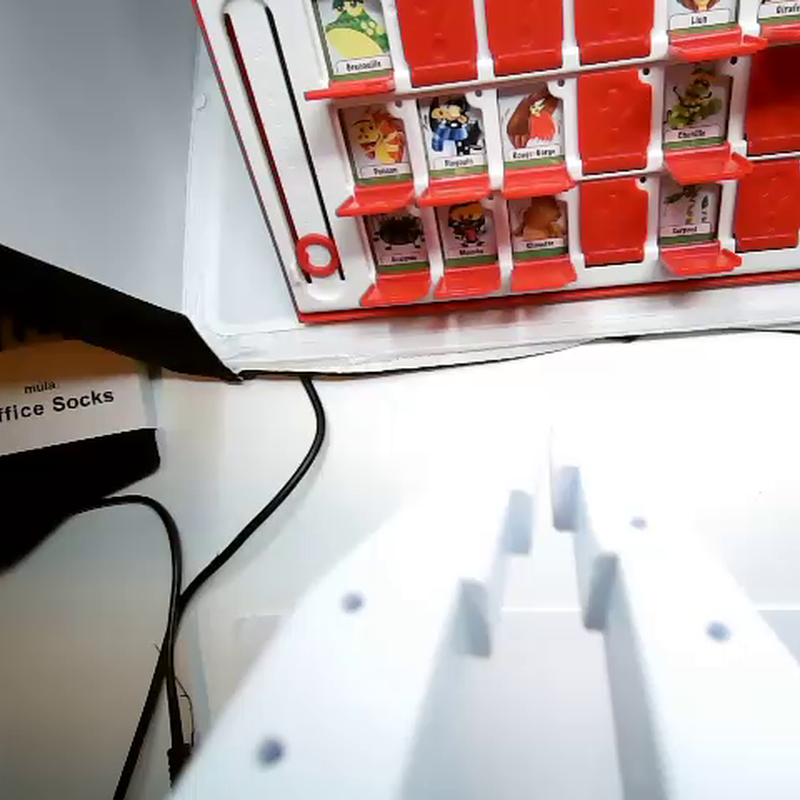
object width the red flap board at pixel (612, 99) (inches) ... 1
